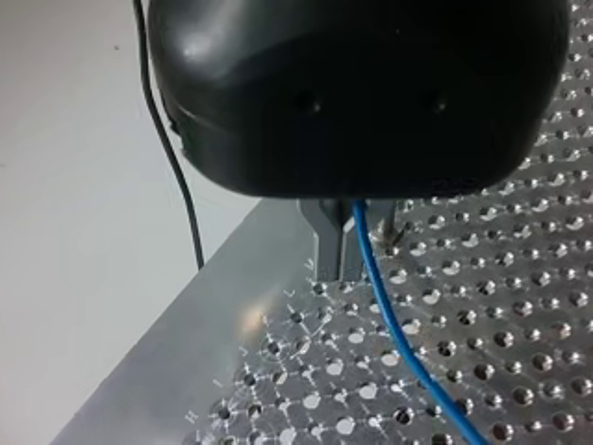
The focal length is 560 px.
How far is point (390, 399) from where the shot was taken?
0.885ft

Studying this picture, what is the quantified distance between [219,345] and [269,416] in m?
0.04

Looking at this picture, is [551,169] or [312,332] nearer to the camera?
[312,332]

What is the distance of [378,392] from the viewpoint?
0.27 metres

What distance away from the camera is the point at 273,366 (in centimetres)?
28.4

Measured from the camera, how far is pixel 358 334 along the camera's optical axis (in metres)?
0.29

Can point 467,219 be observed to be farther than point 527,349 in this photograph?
Yes

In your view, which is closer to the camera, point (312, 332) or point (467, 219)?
point (312, 332)

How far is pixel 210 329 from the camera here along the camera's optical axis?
0.30 metres

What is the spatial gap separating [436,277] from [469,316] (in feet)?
0.09

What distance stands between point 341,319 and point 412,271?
46 mm

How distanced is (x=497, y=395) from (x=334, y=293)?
0.307ft

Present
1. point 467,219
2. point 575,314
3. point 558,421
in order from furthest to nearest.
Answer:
1. point 467,219
2. point 575,314
3. point 558,421

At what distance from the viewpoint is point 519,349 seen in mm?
276

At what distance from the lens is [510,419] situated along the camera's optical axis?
0.26 m

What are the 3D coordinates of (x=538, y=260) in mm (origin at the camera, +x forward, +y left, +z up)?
(297, -127, -20)

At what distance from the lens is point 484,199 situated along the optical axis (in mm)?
318

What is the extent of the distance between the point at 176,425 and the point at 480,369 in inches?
5.98

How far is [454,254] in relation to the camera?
303 millimetres

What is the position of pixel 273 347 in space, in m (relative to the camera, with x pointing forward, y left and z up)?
(0.288, 0.012, -0.065)

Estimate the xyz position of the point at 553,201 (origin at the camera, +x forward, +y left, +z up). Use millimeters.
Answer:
(314, -142, 12)

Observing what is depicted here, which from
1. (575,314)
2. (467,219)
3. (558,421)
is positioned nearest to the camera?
(558,421)
